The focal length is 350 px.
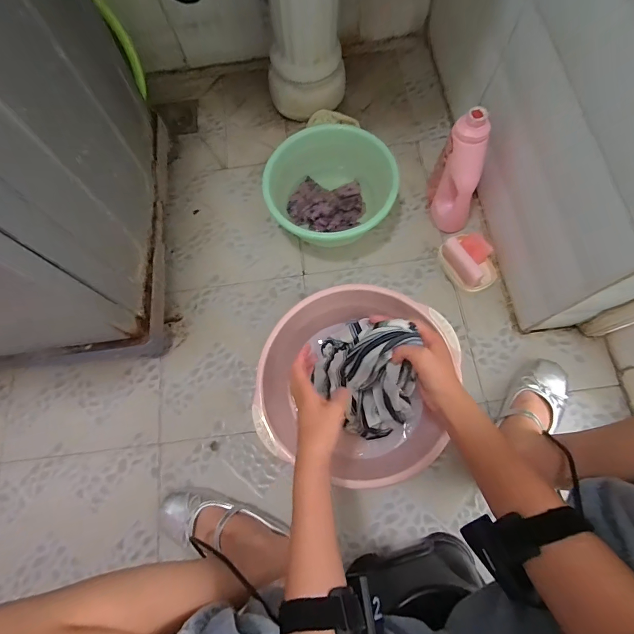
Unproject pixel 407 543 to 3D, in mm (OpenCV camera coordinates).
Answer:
(150, 376, 588)

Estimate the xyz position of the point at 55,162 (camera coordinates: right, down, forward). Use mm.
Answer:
(-319, -188, 433)

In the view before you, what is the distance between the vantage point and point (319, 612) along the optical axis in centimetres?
30.3

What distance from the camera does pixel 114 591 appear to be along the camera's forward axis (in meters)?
0.291

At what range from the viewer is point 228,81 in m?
0.965

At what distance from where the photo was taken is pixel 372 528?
1.963ft

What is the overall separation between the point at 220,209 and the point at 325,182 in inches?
9.80

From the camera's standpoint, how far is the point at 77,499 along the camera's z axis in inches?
25.19

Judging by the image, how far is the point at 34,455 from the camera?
0.661 metres

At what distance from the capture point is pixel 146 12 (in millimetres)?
841

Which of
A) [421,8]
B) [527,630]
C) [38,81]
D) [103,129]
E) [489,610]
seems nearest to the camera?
[527,630]

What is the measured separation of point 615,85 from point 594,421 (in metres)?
0.536

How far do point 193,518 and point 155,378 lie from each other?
26.9cm

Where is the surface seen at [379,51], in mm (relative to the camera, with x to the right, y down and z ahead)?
(172, -737, 982)

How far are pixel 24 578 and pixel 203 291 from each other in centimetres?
58.0

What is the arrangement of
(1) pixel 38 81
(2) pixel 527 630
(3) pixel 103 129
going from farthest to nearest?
(3) pixel 103 129
(1) pixel 38 81
(2) pixel 527 630

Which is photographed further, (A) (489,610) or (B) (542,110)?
(B) (542,110)

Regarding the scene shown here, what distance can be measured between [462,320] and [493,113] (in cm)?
40.8

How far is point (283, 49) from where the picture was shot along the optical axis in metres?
0.742

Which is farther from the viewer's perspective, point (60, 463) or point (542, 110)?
point (60, 463)

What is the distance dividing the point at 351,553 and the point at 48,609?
45.4cm

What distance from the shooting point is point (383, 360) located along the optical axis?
45.2cm

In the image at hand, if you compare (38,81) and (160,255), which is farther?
(160,255)
